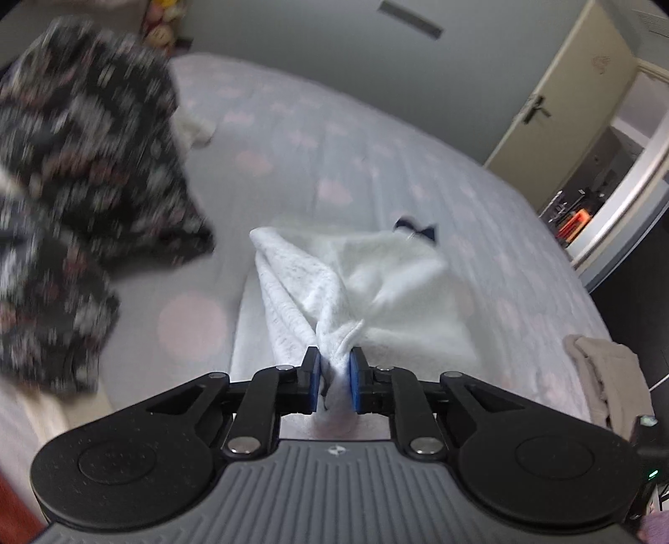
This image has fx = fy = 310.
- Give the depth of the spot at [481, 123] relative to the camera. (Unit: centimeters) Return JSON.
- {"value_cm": 183.0}
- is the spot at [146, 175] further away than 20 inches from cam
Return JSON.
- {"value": false}
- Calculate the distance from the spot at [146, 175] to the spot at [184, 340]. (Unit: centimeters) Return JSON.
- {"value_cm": 17.9}
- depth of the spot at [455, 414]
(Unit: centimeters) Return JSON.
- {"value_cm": 7.8}
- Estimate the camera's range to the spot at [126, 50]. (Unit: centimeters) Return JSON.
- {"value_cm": 20.8}
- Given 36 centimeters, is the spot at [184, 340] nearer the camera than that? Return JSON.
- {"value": true}
